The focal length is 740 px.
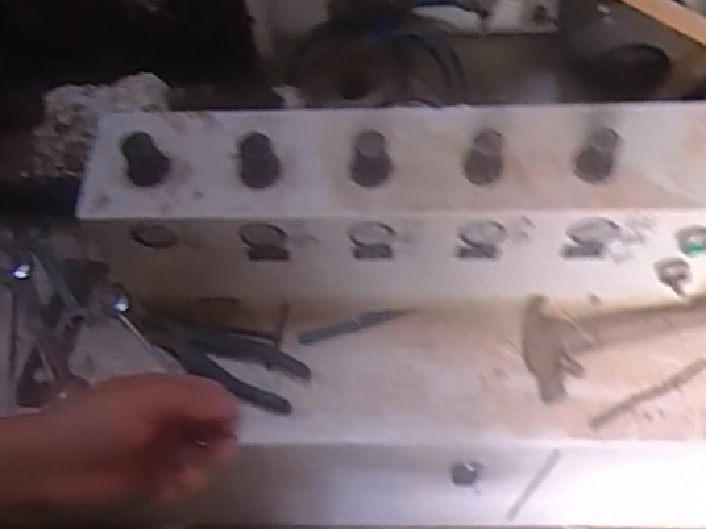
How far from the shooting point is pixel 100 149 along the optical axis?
0.642m

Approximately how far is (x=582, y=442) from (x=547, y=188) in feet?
0.873

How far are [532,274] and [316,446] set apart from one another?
0.277m

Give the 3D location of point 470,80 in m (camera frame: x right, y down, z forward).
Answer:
(0.154, -0.239, 0.957)

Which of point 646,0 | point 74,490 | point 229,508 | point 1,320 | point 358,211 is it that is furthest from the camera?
point 229,508

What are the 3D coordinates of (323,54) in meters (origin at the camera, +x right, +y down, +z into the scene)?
(-0.036, -0.256, 0.899)

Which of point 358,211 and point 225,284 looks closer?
point 358,211

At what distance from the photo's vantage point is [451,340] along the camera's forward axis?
0.770 m

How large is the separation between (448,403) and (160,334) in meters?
0.310

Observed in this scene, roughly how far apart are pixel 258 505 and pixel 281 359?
32.2 cm

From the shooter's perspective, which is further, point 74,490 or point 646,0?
point 646,0

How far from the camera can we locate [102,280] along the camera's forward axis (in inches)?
31.70

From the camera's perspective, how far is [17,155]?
0.887 m

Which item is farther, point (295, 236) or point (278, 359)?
point (278, 359)

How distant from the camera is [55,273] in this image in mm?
822

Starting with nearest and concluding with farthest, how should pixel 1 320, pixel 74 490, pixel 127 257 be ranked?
pixel 74 490 < pixel 127 257 < pixel 1 320

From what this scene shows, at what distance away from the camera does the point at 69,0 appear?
969mm

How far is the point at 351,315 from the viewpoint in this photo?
0.799m

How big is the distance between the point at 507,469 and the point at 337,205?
379 mm

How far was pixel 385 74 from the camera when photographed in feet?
3.016

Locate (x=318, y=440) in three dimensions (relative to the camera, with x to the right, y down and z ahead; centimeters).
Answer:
(-3.5, 17.7, 74.3)

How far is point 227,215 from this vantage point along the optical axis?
2.105 feet

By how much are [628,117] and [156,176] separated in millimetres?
422
